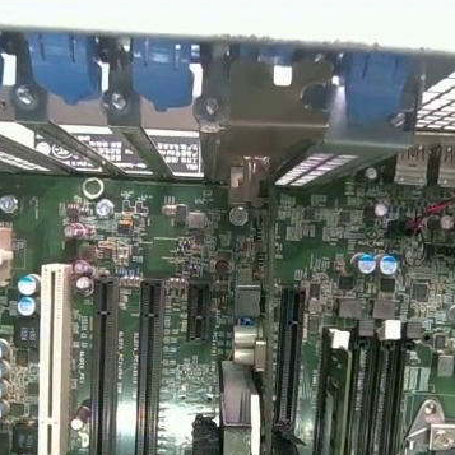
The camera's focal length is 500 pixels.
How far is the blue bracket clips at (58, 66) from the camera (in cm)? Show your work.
Real size ≈ 1.2 cm
Edges: (34, 71), (94, 61)
Size in pixels = √((94 − 34)² + (71 − 61)²) = 61 px
Depth = focal length × real size ÷ size in pixels = 500 × 1.2 ÷ 61 = 9.8 cm
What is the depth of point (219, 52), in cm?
10.7
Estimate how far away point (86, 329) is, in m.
0.22
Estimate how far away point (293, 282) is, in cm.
22.3
